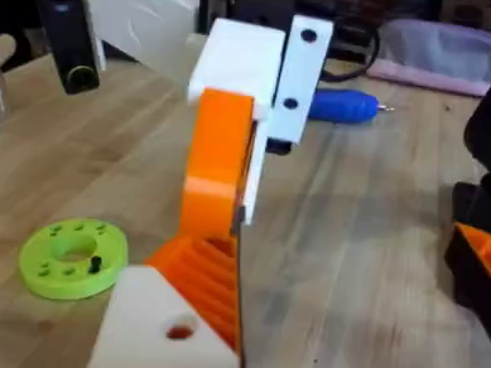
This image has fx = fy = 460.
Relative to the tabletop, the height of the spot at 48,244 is 2.0 cm.
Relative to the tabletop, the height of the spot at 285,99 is 19.5 cm.
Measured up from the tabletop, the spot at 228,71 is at 22.7 cm.
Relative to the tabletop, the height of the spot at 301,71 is 21.2 cm.
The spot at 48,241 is 2.0 cm above the tabletop.
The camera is 29.1 cm above the tabletop.
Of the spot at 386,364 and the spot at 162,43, the spot at 162,43 is higher.
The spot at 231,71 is 22.7 cm above the tabletop.
